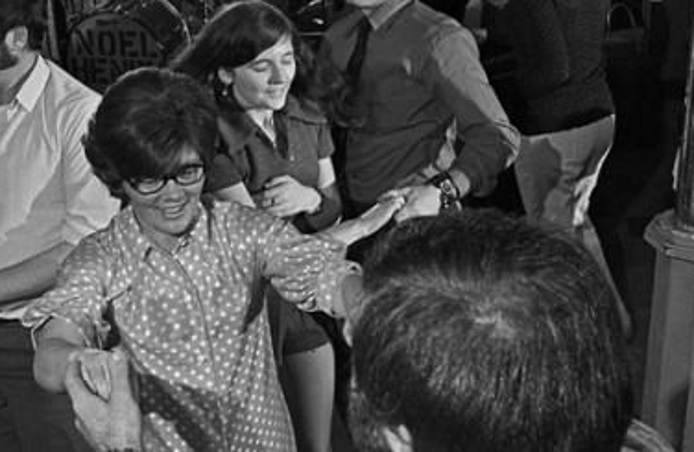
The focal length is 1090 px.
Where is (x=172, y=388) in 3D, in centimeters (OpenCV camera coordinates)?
(-36, 34, 226)

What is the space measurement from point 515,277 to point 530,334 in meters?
0.06

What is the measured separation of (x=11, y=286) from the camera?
2.52 meters

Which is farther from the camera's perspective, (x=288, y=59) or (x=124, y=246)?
(x=288, y=59)

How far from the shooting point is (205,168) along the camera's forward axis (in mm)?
2190

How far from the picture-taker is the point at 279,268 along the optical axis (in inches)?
88.9

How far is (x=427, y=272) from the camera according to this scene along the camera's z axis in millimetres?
1190

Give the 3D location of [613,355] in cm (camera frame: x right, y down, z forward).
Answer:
(28, 14, 120)

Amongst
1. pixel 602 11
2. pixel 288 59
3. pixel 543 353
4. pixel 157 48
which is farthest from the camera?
pixel 157 48

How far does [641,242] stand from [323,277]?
11.8 feet

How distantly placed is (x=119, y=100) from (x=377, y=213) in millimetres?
1040

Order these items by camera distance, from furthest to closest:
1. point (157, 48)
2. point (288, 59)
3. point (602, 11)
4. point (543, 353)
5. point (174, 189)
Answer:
1. point (157, 48)
2. point (602, 11)
3. point (288, 59)
4. point (174, 189)
5. point (543, 353)

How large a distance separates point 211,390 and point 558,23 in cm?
221

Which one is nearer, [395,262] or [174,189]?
[395,262]

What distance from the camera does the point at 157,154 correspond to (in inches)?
81.7

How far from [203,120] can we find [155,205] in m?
0.19

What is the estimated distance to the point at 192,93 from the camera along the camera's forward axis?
2.19 meters

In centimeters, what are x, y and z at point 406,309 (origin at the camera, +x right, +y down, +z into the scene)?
(6, 9, 118)

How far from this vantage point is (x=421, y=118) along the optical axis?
3.38 meters

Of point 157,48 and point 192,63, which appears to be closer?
point 192,63

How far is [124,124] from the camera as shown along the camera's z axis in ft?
6.82

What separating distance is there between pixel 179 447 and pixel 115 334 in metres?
0.28

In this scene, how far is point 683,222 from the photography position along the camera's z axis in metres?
2.89
